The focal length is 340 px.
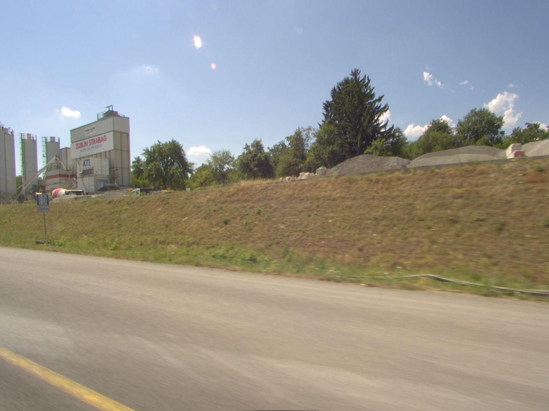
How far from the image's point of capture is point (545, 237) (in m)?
9.36

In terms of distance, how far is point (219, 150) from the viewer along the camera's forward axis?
63.9 metres

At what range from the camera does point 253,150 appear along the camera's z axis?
68259mm

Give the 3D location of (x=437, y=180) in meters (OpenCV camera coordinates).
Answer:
(6.61, -0.97, 13.54)

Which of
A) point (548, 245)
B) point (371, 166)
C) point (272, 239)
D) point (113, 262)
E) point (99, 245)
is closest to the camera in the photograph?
point (548, 245)

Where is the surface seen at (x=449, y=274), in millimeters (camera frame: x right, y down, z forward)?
(4309, 1646, 8213)

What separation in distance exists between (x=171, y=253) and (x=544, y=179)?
1323cm

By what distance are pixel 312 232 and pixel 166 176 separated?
57421 mm

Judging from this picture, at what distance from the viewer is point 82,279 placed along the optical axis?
26.1 feet

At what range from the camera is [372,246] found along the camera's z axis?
11275 millimetres

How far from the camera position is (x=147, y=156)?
6900 cm

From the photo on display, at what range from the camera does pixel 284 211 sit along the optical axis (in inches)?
595

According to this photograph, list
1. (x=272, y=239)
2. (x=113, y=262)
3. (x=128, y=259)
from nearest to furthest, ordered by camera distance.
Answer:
(x=113, y=262) < (x=128, y=259) < (x=272, y=239)

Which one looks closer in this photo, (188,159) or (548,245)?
(548,245)

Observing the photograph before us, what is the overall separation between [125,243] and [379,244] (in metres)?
12.1

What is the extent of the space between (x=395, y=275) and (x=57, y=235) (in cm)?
2122

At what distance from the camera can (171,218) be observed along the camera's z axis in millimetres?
18367

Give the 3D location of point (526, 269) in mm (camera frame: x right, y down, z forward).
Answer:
(6358, 1549, 8413)

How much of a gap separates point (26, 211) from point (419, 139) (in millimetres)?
64600

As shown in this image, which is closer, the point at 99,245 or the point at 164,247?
the point at 164,247

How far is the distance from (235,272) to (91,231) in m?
15.1

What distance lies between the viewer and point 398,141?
198 feet

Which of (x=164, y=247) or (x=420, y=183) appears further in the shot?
(x=164, y=247)
